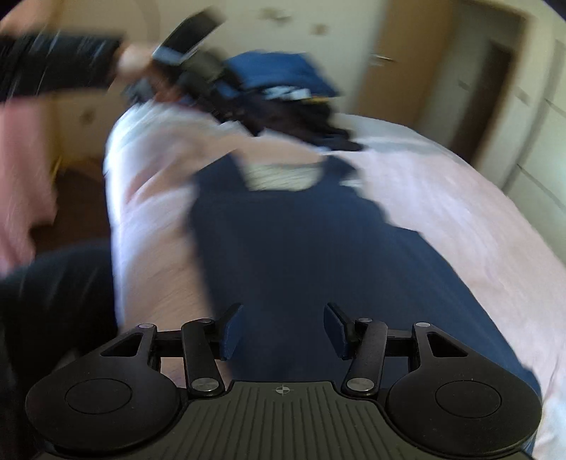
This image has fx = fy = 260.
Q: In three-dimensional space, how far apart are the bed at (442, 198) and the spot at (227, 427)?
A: Roughly 75.3 cm in a straight line.
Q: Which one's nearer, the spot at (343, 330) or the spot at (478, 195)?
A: The spot at (343, 330), by the look of it.
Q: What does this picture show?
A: A black two-fingered gripper is held over dark blue fabric spread on a pale pink bed, with another dark device and a pile of dark items blurred in the background.
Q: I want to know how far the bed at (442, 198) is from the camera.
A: Around 63.0 cm.
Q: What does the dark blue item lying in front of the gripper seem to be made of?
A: Fabric
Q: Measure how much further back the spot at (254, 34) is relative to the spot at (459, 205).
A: I'd say 50.4 cm.
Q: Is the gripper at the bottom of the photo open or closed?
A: The gripper is open, with a gap between its two fingers.
